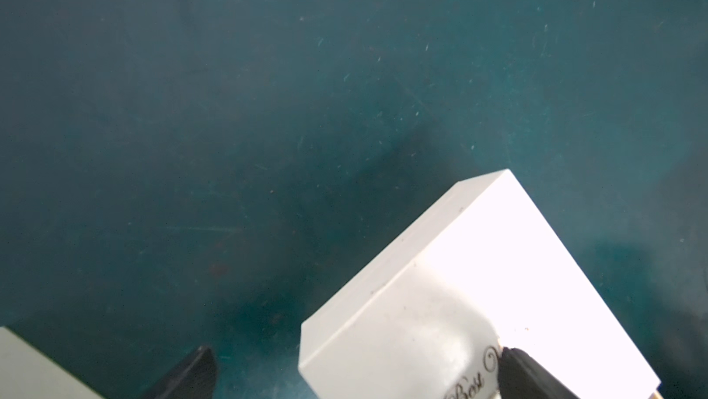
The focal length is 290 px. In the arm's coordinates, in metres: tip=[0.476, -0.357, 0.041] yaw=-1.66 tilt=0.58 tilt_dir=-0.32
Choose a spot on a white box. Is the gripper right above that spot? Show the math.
White box: pixel (477, 282)
Going straight down, the gripper lands at: (359, 368)
Gap right in the picture ~ 0.035 m
Gap up in the picture ~ 0.026 m
Picture right, in the arm's axes = (cos(yaw), sin(yaw)) = (cos(-1.66), sin(-1.66)) = (-0.089, -0.996)
Picture up, in the arm's axes = (-sin(yaw), cos(yaw)) = (0.996, -0.089)
Move = gap right * picture right + gap up * picture up = 0.035 * (-0.089, -0.996) + 0.026 * (0.996, -0.089) = (0.023, -0.037) m
Target = tip + move = (0.476, -0.357) + (0.023, -0.037) = (0.499, -0.394) m
Length of the move = sqrt(0.023**2 + (-0.037)**2) = 0.044 m
Lined up (within 0.02 m)? 0.044 >= 0.02, so no
